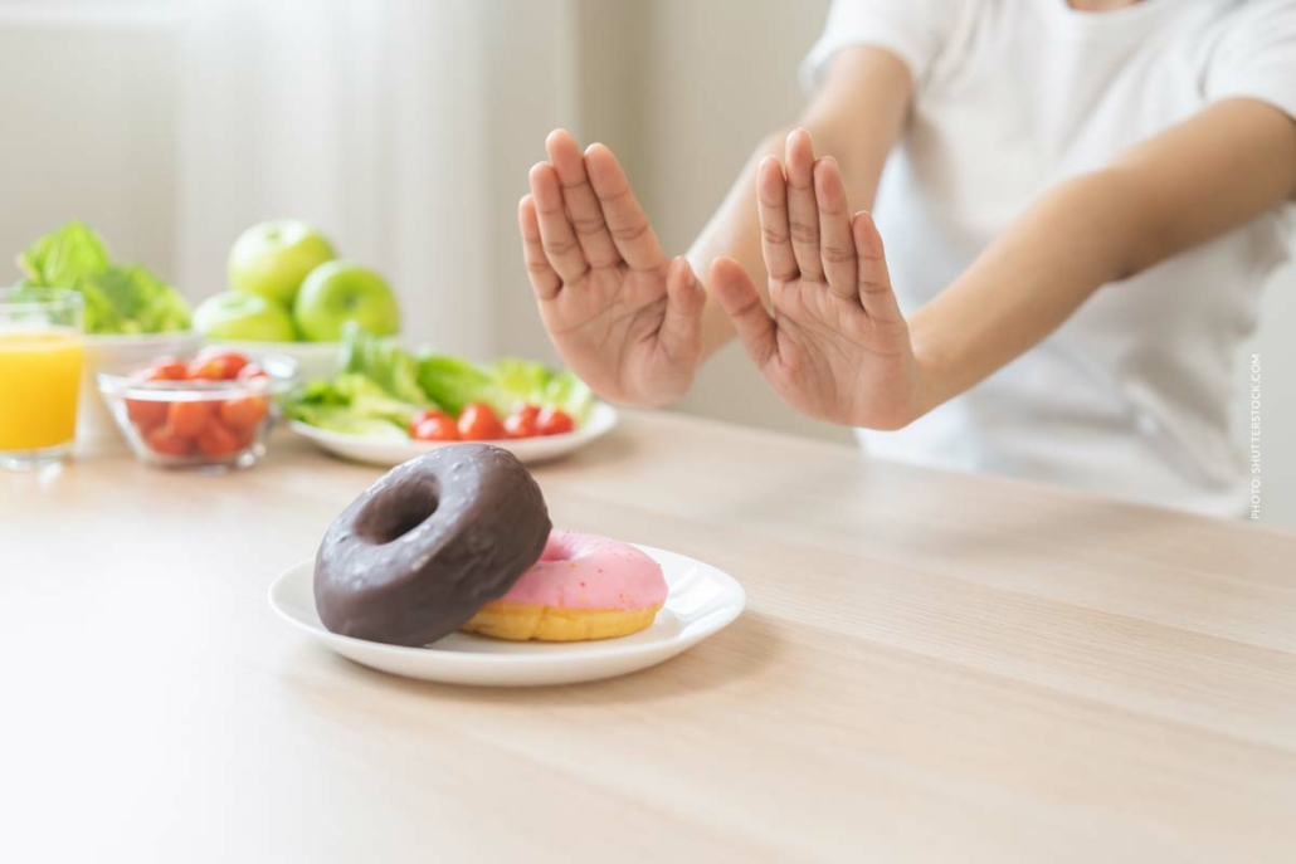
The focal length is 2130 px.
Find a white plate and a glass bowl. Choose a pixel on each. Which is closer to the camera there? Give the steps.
White plate: at (537, 659), depth ≈ 84.3 cm
Glass bowl: at (198, 415), depth ≈ 119.2 cm
Depths: 84.3 < 119.2
Closer to the camera: white plate
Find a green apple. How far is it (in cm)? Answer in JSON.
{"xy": [276, 258], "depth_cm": 143.5}
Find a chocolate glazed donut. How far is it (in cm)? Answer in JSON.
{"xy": [429, 546], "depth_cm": 84.4}
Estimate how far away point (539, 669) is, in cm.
84.6
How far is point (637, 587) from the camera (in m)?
0.885
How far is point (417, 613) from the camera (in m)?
0.848
